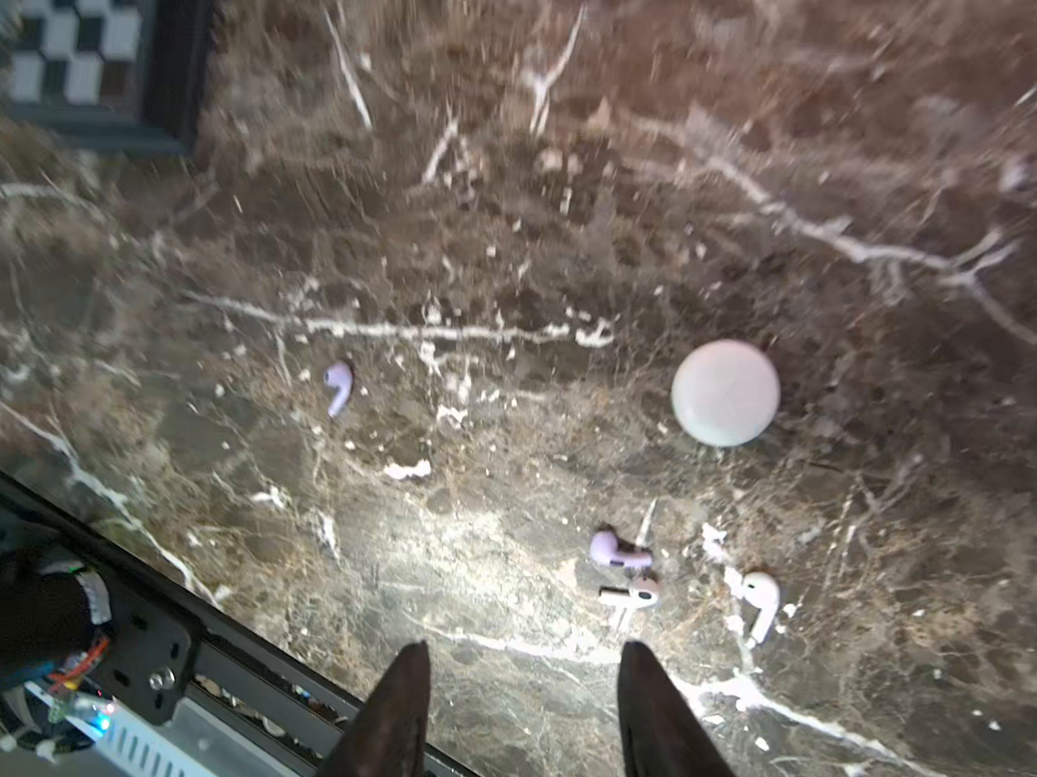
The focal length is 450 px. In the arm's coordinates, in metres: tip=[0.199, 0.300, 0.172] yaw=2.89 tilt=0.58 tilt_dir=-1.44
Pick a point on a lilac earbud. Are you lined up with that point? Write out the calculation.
Lilac earbud: at (336, 379)
Where the gripper would land: (588, 527)
Error right in the picture: about -0.157 m
Error up in the picture: about 0.079 m
Picture right, in the arm's axes = (cos(yaw), sin(yaw)) = (cos(2.89), sin(2.89)) = (-0.969, 0.249)
Picture up, in the arm's axes = (-sin(yaw), cos(yaw)) = (-0.249, -0.969)
Move = error right * picture right + error up * picture up = -0.157 * (-0.969, 0.249) + 0.079 * (-0.249, -0.969) = (0.132, -0.116) m
New position = tip + move = (0.199, 0.300) + (0.132, -0.116) = (0.331, 0.184) m
Distance to move = sqrt(0.132^2 + (-0.116)^2) = 0.176 m
Lined up (within 0.02 m)? 0.176 >= 0.02, so no
